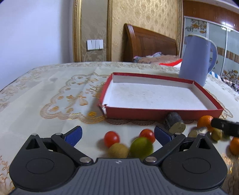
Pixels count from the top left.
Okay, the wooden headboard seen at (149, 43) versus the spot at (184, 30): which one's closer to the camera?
wooden headboard seen at (149, 43)
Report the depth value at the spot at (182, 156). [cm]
5.7
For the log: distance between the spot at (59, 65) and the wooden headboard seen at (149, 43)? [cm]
125.6
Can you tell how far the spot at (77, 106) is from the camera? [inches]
9.6
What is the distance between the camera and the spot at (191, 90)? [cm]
35.4
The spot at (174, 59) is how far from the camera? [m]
1.499
